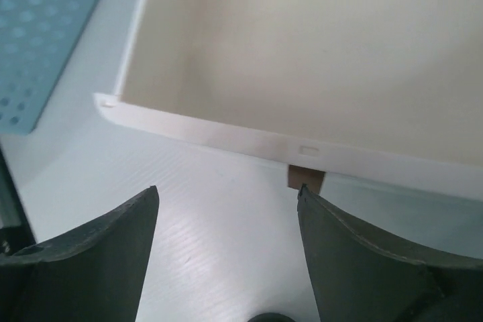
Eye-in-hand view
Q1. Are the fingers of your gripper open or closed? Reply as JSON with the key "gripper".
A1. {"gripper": "open"}

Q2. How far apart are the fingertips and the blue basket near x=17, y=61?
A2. It measures 23.3 centimetres.

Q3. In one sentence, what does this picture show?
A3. It shows two black gripper fingers in front of a pale container on a light surface, with part of a blue-teal slotted item in the upper left corner.

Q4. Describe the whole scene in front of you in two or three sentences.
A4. A pale, cream-coloured container with a raised rim fills much of the upper part of the view, resting on a light, shiny surface, with a small brown piece showing just below its rim. Part of a blue-teal item with rows of slots is at the upper left, and a dark object is at the left edge. Two black gripper fingers reach in from the bottom, with a dark rounded shape between them at the lower edge.

